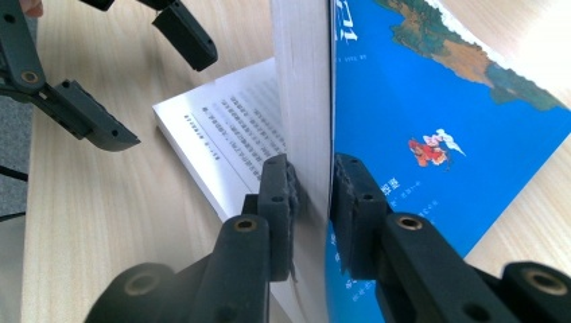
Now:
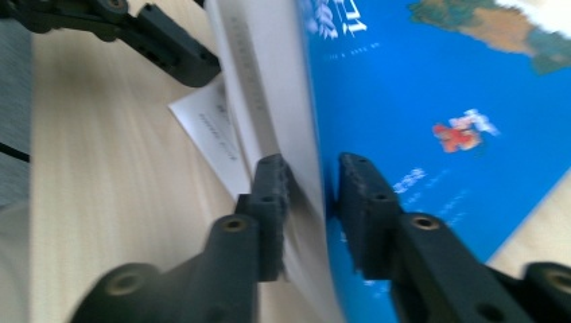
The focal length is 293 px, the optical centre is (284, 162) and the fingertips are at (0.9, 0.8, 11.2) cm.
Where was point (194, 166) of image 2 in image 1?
[175, 175]
